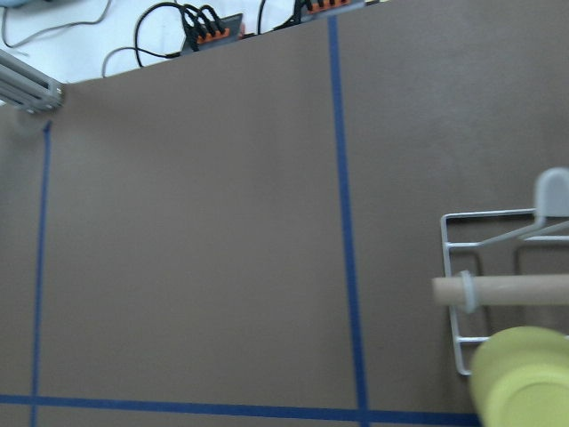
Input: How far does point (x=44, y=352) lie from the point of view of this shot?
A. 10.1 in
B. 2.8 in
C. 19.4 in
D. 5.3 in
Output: C
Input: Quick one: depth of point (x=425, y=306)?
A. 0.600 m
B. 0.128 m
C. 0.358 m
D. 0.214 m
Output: C
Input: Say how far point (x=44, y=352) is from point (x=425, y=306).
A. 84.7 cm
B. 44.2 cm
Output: B
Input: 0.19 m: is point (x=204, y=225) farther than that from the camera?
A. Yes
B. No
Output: A
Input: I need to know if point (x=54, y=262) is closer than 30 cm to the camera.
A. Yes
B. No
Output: B
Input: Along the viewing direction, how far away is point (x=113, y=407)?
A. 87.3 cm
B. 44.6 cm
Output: B
